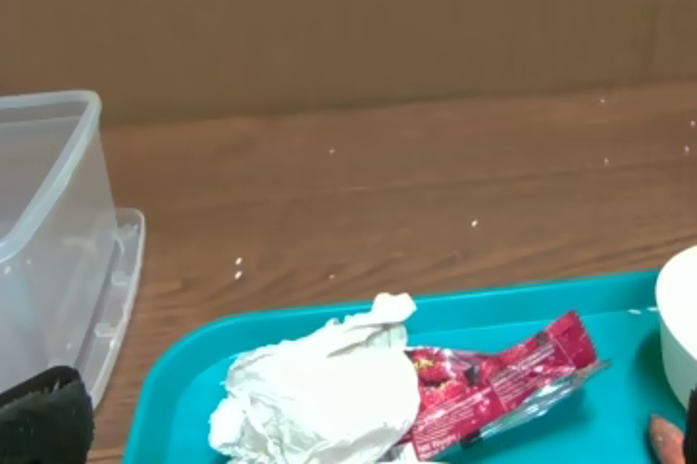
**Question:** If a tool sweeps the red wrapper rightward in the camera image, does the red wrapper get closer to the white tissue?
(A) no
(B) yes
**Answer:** (A)

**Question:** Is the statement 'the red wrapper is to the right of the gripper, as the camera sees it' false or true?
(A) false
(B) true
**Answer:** (B)

